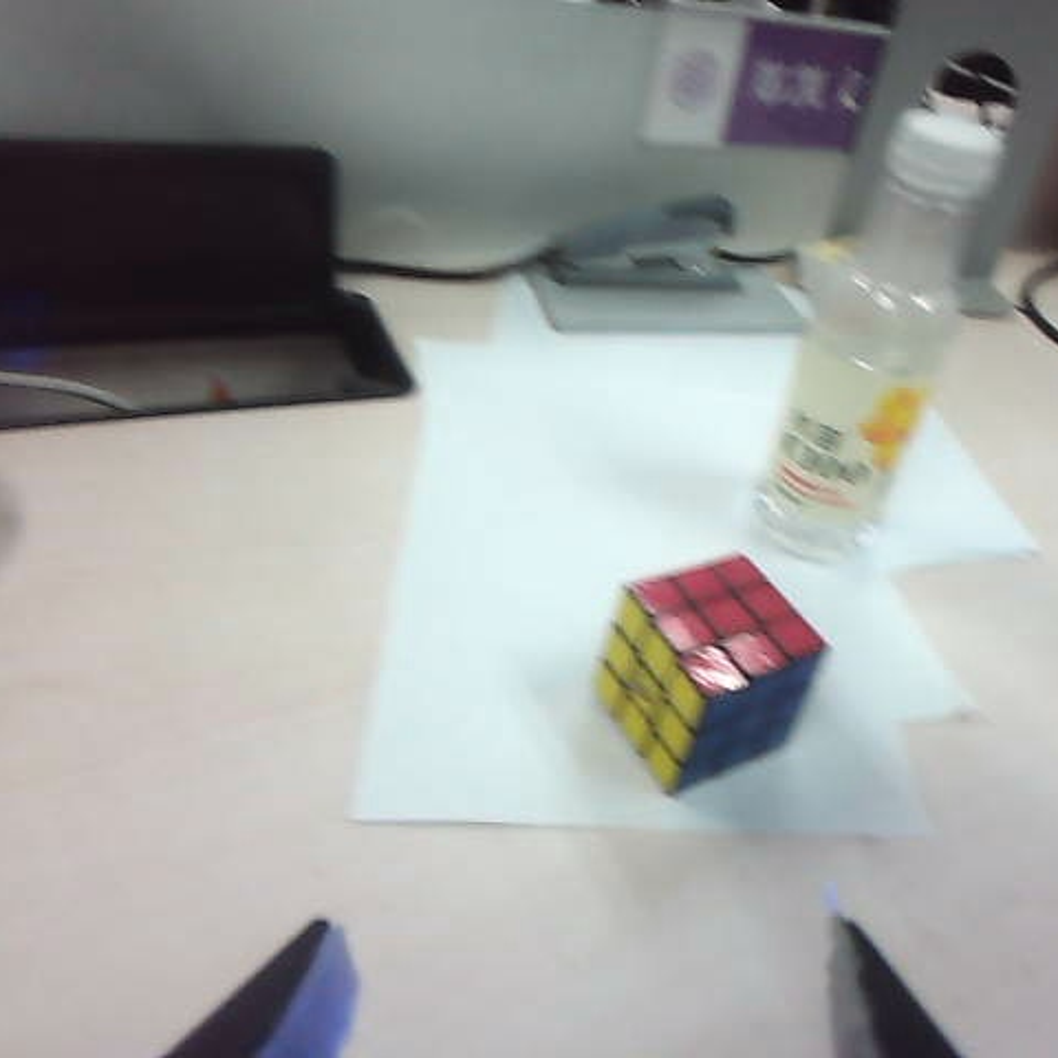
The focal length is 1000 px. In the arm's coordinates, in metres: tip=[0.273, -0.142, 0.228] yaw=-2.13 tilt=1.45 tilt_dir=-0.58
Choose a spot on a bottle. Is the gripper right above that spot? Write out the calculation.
Bottle: pixel (878, 336)
Where the gripper would land: below the image
Error right in the image ≈ 0.103 m
Error up in the image ≈ 0.337 m
Image right, in the arm's axes = (cos(yaw), sin(yaw)) = (cos(-2.13), sin(-2.13)) = (-0.531, -0.848)
Image up, in the arm's axes = (-sin(yaw), cos(yaw)) = (0.848, -0.531)
Move = error right * image right + error up * image up = 0.103 * (-0.531, -0.848) + 0.337 * (0.848, -0.531) = (0.231, -0.266) m
New position = tip + move = (0.273, -0.142) + (0.231, -0.266) = (0.504, -0.408) m
Distance to move = sqrt(0.231^2 + (-0.266)^2) = 0.352 m
Lined up (within 0.02 m)? 0.352 >= 0.02, so no
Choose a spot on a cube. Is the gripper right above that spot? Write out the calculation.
Cube: pixel (708, 666)
Where the gripper would land: below the image
Error right in the image ≈ 0.040 m
Error up in the image ≈ 0.195 m
Image right, in the arm's axes = (cos(yaw), sin(yaw)) = (cos(-2.13), sin(-2.13)) = (-0.531, -0.848)
Image up, in the arm's axes = (-sin(yaw), cos(yaw)) = (0.848, -0.531)
Move = error right * image right + error up * image up = 0.040 * (-0.531, -0.848) + 0.195 * (0.848, -0.531) = (0.144, -0.137) m
New position = tip + move = (0.273, -0.142) + (0.144, -0.137) = (0.417, -0.279) m
Distance to move = sqrt(0.144^2 + (-0.137)^2) = 0.199 m
Lined up (within 0.02 m)? 0.199 >= 0.02, so no
